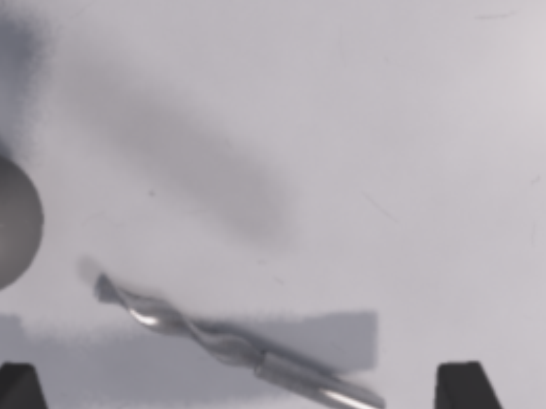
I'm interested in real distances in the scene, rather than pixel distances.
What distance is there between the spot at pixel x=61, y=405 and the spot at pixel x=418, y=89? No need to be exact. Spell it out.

Six inches.

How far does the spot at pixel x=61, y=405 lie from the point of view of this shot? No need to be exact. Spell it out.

Seven inches.

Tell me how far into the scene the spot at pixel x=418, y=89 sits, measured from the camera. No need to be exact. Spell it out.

Five inches.

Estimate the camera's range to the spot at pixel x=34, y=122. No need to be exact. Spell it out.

Six inches.

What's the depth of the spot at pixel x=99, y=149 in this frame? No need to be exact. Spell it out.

Six inches.

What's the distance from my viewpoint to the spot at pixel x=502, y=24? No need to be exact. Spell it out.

Five inches.

